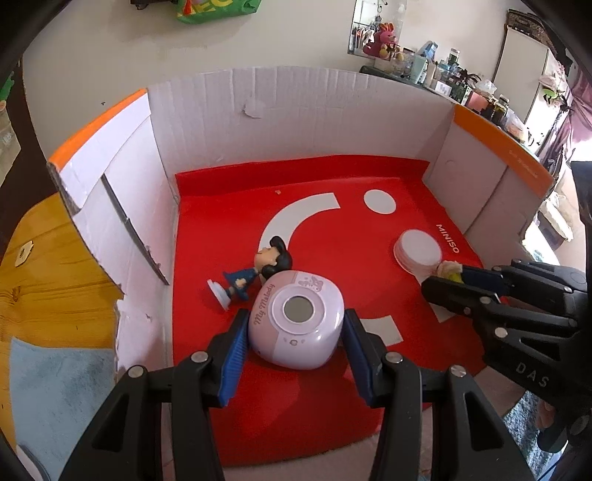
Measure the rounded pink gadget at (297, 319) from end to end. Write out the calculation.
Physical size ~ 4.4 cm
Endpoints: (252, 308), (340, 330)
Size in pixels = sqrt((340 - 252)**2 + (330 - 308)**2) = 91 px
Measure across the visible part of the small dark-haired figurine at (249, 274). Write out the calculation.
Physical size ~ 4.9 cm
Endpoints: (216, 297), (287, 250)
Size in pixels = sqrt((287 - 216)**2 + (297 - 250)**2) = 85 px
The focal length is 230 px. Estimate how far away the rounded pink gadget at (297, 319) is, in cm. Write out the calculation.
Distance = focal length * physical size / size in pixels = 230 * 4.4 / 91 = 11.1 cm
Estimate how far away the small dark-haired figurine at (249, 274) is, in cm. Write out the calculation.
Distance = focal length * physical size / size in pixels = 230 * 4.9 / 85 = 13.3 cm
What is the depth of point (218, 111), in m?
0.133
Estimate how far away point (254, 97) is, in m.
0.133
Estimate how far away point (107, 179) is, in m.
0.070
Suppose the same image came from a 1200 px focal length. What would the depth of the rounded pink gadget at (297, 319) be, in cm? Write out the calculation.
Distance = focal length * physical size / size in pixels = 1200 * 4.4 / 91 = 58.0 cm
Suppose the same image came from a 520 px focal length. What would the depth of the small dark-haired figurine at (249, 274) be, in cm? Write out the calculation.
Distance = focal length * physical size / size in pixels = 520 * 4.9 / 85 = 30.0 cm
